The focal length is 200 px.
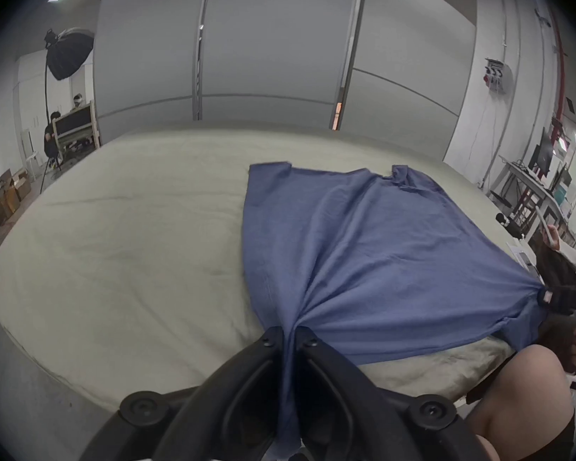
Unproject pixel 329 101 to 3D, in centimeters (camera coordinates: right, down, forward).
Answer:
(29.7, -93.3, 123.9)

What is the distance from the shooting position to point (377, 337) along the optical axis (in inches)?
6.88

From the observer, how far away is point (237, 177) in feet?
1.345

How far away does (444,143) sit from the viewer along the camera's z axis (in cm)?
142.7

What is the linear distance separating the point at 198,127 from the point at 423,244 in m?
0.899

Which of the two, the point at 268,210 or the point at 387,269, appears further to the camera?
the point at 268,210

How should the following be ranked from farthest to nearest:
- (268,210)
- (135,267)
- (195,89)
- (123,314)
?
(195,89), (268,210), (135,267), (123,314)

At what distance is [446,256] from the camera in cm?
28.7

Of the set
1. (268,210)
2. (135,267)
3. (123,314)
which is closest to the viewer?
(123,314)

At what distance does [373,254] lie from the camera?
26.3 centimetres

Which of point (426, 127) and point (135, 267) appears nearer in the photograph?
point (135, 267)

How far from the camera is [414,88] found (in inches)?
44.21

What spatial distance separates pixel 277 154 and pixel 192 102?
1125 millimetres

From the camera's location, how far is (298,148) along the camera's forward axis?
0.609m

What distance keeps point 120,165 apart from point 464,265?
866mm

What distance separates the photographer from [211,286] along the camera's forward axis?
217mm

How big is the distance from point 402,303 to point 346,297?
77mm

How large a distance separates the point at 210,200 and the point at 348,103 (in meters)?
1.379

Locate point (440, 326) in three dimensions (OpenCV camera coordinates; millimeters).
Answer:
(188, 115, 180)

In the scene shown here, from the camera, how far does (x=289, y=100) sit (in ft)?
4.018

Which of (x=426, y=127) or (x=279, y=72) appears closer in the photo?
(x=279, y=72)

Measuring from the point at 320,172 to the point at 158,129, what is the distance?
0.815m

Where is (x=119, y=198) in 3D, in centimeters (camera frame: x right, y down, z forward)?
(-34.9, -7.3, 31.8)
